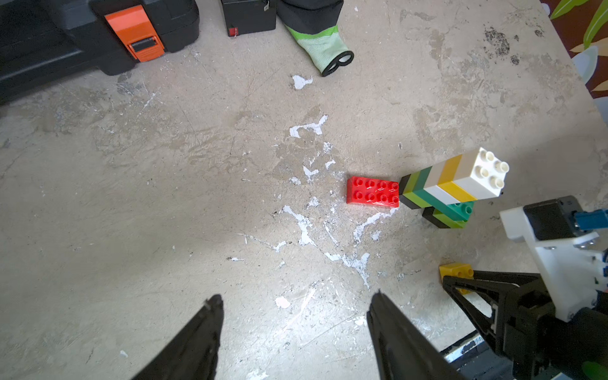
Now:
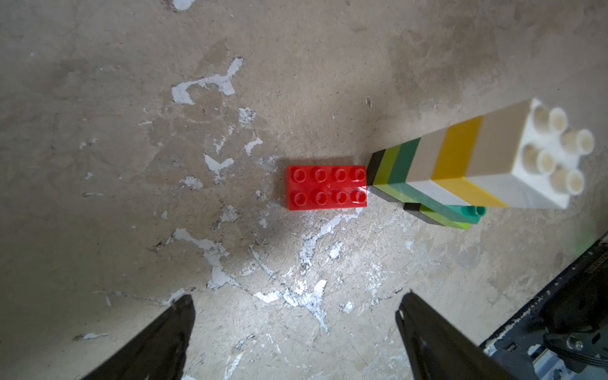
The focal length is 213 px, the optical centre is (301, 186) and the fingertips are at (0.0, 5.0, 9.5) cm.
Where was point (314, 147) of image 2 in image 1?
[365, 169]
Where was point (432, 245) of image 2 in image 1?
[442, 244]
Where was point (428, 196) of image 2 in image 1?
[436, 198]
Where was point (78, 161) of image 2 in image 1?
[241, 161]
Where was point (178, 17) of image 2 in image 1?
[296, 92]
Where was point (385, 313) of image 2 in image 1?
[408, 284]
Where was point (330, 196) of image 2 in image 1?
[376, 196]
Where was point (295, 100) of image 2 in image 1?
[355, 140]
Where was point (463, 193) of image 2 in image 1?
[453, 192]
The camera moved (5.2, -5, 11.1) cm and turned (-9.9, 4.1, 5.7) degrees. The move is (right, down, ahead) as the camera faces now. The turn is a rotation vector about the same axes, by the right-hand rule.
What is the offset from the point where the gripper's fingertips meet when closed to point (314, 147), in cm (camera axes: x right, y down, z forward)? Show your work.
Same point in image 1: (365, 169)
Lens distortion: small
Without the rotation = (365, 169) rotated by (9.9, -4.1, -5.7) degrees = (347, 126)
Parallax in x = 347 - 314 = 33 px
Pixels from centre = 347 - 301 = 46 px
Depth = (focal length * move right - pixels from centre * move ahead) / parallax = (213 * 5.2 - 46 * 11.1) / 33 = (1107.6 - 510.6) / 33 = 597 / 33 = 18.1 cm
Right of the camera ≈ 1.1 cm
Down from the camera ≈ -3.1 cm
Offset = (right, down, depth) - fingertips = (1.1, -3.1, 18.1) - (0.0, 5.0, 9.5) = (1.1, -8.1, 8.6) cm
Would closing now pinch that exact spot? no
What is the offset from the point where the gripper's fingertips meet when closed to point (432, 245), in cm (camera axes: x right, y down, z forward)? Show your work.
Same point in image 1: (442, 244)
Lens distortion: small
Without the rotation = (442, 244) rotated by (9.9, -4.1, -5.7) degrees = (421, 192)
Parallax in y = 192 - 245 = -53 px
Pixels from centre = 192 - 186 = 6 px
Depth = (focal length * move down - pixels from centre * move ahead) / parallax = (213 * (-5) - 6 * 11.1) / (-53) = (-1065 - 66.6) / (-53) = -1131.6 / (-53) = 21.4 cm
Right of the camera ≈ 13.2 cm
Down from the camera ≈ 5.5 cm
Offset = (right, down, depth) - fingertips = (13.2, 5.5, 21.4) - (0.0, 5.0, 9.5) = (13.2, 0.5, 11.9) cm
Would closing now pinch that exact spot? no
